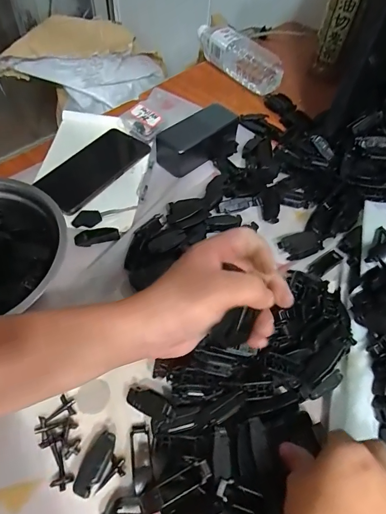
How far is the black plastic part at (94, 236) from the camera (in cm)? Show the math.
Opposite edges: (74, 241), (119, 232)
True size ≈ 5.7 cm
Size in the image = √((119 - 74)² + (241 - 232)²) = 46 px
Focal length ≈ 350 px
Distance = focal length · true size / size in the image = 350 · 5.7 / 46 = 43.4 cm
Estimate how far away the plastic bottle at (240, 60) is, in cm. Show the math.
Opposite edges: (197, 29), (280, 84)
True size ≈ 18.6 cm
Size in the image = √((280 - 197)² + (84 - 29)²) = 100 px
Distance = focal length · true size / size in the image = 350 · 18.6 / 100 = 65.1 cm
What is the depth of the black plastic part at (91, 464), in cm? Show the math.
Opposite edges: (111, 433), (80, 497)
True size ≈ 6.0 cm
Size in the image = √((111 - 80)² + (497 - 433)²) = 71 px
Distance = focal length · true size / size in the image = 350 · 6.0 / 71 = 29.6 cm
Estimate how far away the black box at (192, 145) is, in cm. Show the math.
Opposite edges: (156, 161), (238, 120)
True size ≈ 13.7 cm
Size in the image = √((238 - 156)² + (161 - 120)²) = 92 px
Distance = focal length · true size / size in the image = 350 · 13.7 / 92 = 52.1 cm
